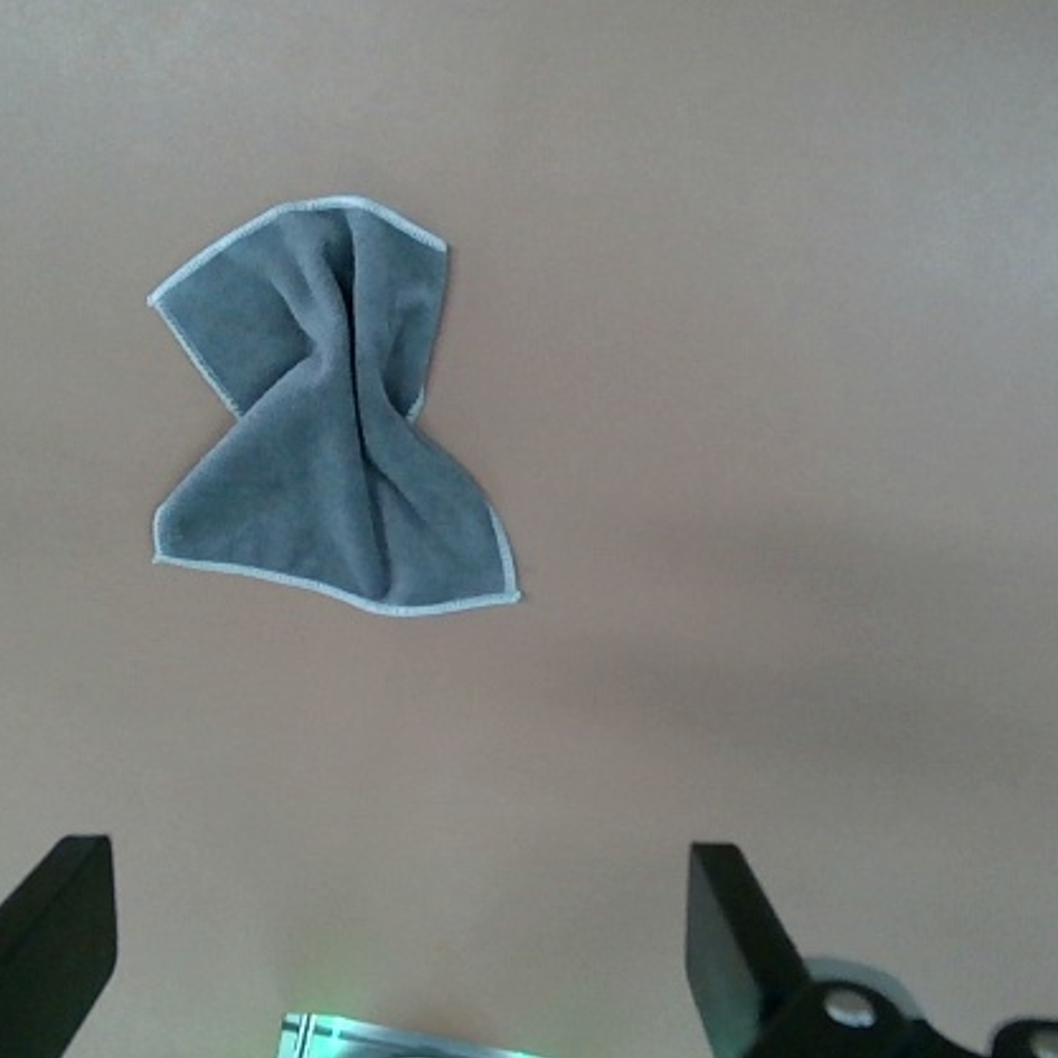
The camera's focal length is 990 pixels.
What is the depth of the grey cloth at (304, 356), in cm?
57.2
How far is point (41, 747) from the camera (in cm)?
62.9
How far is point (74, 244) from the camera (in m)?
0.544
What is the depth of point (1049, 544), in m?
0.579
